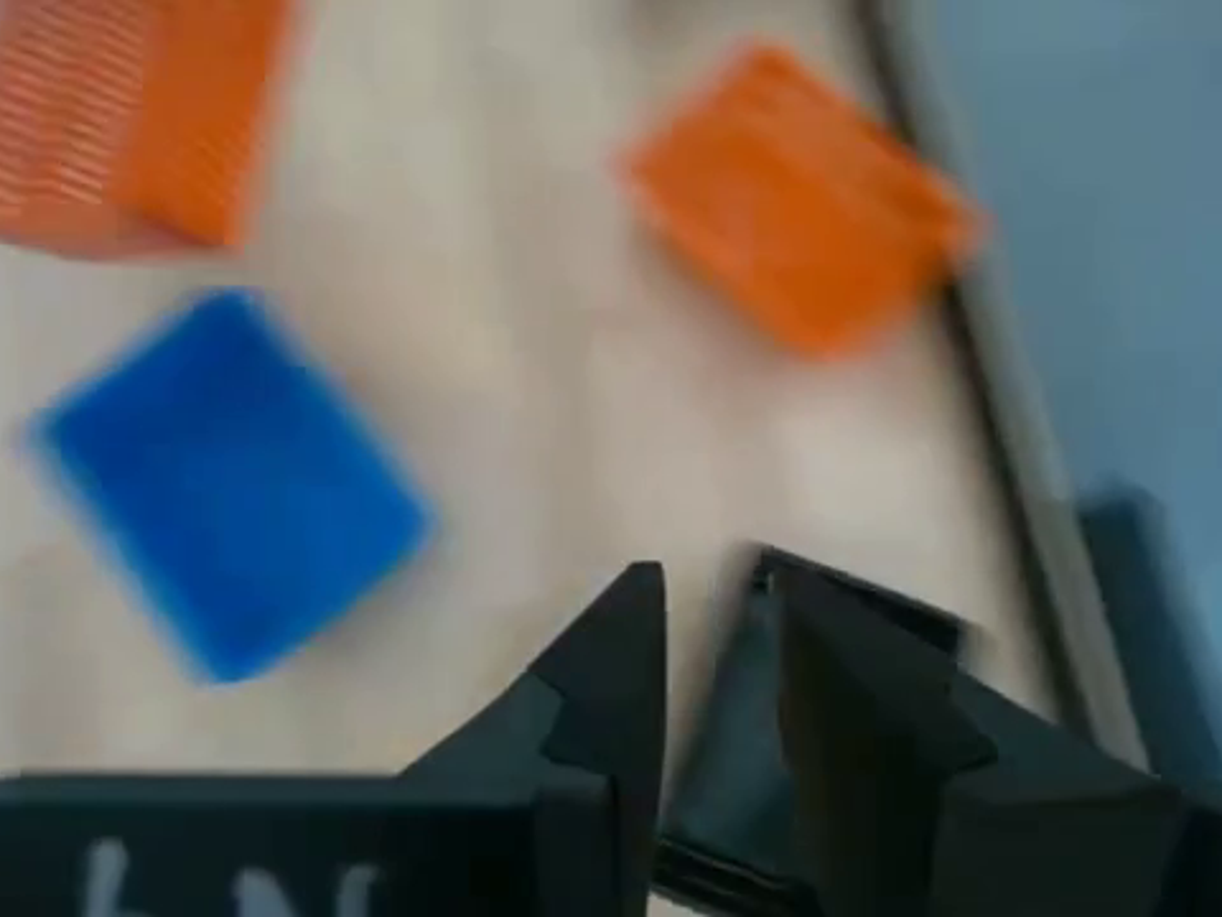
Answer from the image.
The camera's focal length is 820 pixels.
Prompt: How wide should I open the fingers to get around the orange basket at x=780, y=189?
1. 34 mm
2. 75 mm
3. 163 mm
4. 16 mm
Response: 3

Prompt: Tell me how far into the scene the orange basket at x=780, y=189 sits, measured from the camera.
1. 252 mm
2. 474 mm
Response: 2

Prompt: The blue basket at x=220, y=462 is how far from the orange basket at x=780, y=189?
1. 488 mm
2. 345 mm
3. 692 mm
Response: 2

